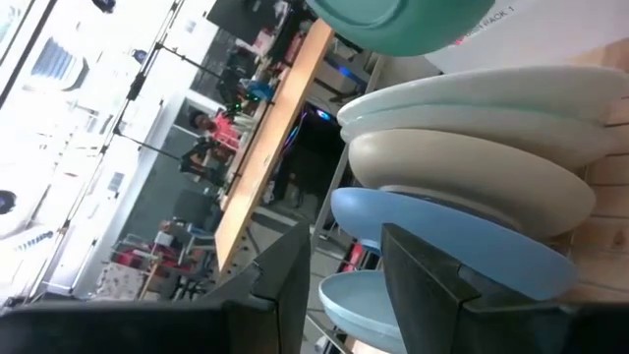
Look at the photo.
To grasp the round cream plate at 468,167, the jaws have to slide right.
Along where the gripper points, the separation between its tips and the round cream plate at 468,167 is 4.0 inches.
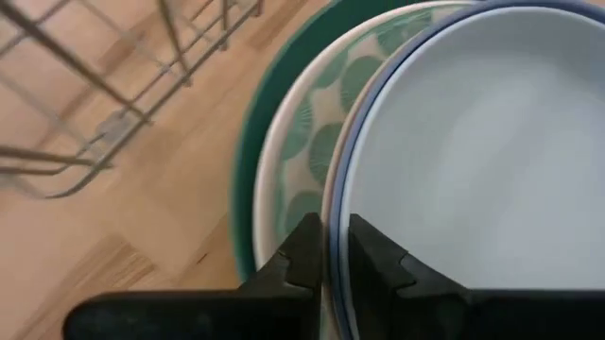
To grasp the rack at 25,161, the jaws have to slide left.
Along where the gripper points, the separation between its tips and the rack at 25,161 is 2.0 inches.
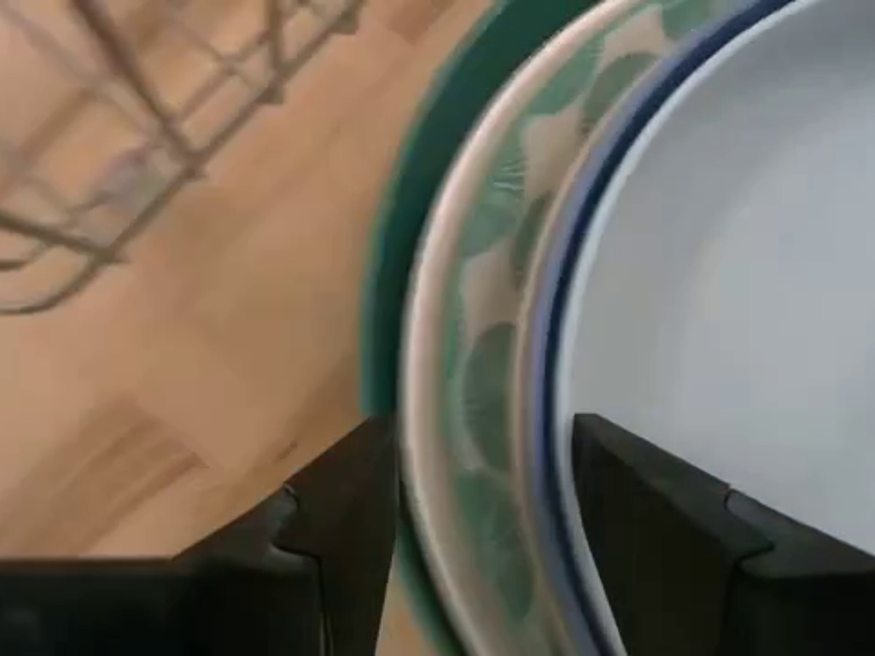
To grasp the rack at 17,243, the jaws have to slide left.
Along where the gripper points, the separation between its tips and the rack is 2.2 inches.
